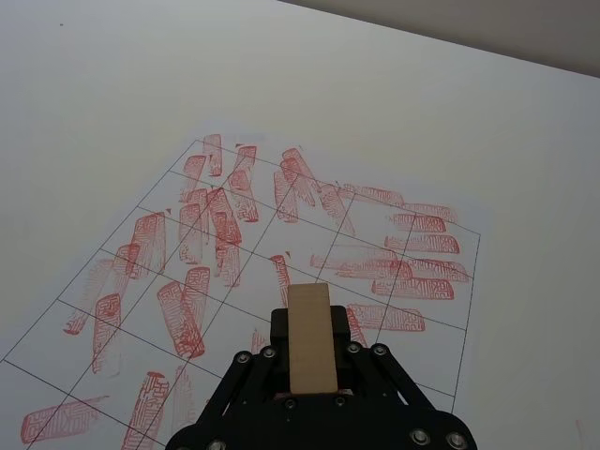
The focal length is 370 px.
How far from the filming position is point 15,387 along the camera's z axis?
0.584ft

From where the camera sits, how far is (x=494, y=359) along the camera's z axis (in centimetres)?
19.7

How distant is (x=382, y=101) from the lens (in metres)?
0.29

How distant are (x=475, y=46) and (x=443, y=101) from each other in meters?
0.10

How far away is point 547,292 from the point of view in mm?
217

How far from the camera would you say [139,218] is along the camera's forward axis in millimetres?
229

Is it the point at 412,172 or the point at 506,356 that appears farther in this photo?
the point at 412,172

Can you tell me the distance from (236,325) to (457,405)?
11.9 centimetres

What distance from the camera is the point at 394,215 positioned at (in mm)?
238

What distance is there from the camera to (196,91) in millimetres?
293

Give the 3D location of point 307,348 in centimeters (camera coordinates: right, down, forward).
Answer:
(0.2, 4.7, 14.0)

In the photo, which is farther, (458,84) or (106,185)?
(458,84)

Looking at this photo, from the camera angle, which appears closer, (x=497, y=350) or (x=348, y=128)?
(x=497, y=350)

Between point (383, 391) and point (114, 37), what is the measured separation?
36.1 centimetres

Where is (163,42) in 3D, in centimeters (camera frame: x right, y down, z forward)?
(-12.3, -16.2, 32.5)

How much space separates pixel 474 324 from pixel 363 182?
0.11 metres

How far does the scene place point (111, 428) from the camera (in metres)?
0.17
